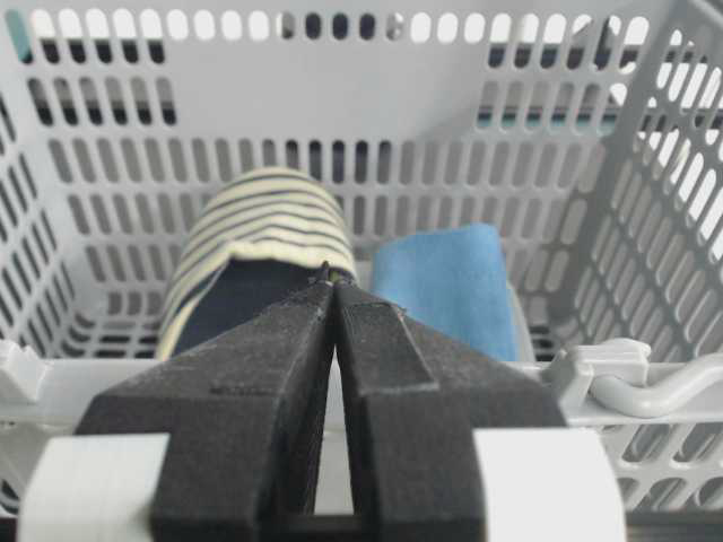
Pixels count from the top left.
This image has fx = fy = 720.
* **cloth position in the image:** (446, 288)
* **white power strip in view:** NO.
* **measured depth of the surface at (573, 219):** 525 millimeters.
